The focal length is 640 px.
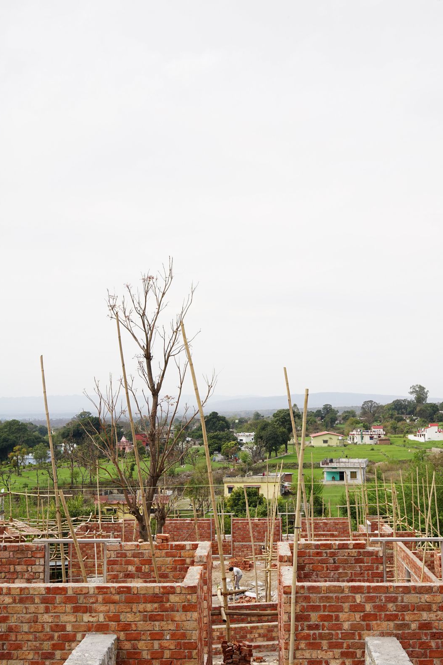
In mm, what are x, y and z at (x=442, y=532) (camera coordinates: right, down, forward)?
(8585, 7777, 24952)

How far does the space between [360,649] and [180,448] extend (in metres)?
9.80

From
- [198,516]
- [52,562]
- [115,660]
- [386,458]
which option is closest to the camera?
[115,660]

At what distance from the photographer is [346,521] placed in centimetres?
1410

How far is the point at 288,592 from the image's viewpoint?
16.6 feet

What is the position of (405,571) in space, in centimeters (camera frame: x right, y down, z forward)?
(235, 305, 823)

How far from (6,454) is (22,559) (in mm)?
56548

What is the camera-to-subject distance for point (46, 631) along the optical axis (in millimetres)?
4835

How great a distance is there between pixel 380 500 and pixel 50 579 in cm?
2583

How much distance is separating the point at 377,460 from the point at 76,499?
115 feet

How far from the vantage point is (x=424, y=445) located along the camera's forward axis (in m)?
75.5

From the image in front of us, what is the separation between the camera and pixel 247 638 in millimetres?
8531

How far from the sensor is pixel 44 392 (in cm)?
656

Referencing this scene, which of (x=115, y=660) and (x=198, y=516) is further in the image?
(x=198, y=516)

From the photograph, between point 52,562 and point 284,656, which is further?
point 52,562

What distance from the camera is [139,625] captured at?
4.81 m

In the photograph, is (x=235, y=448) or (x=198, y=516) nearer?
(x=198, y=516)

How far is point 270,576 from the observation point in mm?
10182

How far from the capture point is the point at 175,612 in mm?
4821

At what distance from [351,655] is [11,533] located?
923 centimetres

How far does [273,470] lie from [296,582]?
190 ft

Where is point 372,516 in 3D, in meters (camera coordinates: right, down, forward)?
(3.72, 4.53, 15.78)

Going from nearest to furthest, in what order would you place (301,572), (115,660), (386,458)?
(115,660), (301,572), (386,458)
